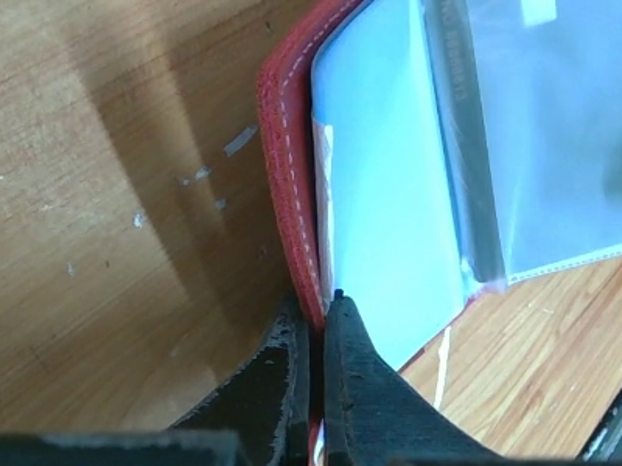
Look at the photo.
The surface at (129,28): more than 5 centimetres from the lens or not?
Yep.

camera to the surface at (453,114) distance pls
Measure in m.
0.167 metres.

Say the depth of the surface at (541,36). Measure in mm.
160 millimetres.

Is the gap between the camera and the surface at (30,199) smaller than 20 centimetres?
Yep.

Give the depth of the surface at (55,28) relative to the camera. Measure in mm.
107 millimetres.

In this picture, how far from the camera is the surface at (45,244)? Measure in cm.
11.2 centimetres.

